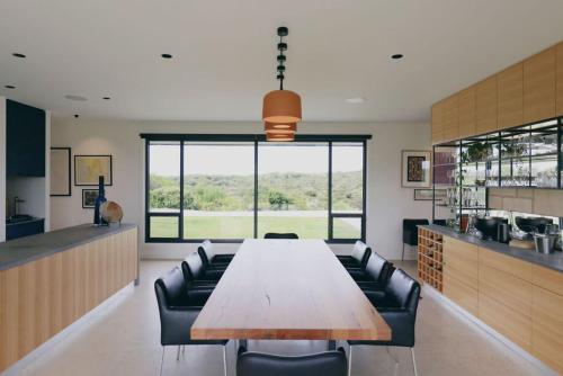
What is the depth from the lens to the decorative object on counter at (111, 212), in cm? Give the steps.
Edges: (108, 200), (108, 224)
True size across the line of sight: about 30.7 cm
Size in pixels = 224 - 200 = 24 px
Focal length: about 360 px
Depth = focal length * true size / size in pixels = 360 * 30.7 / 24 = 460.5 cm
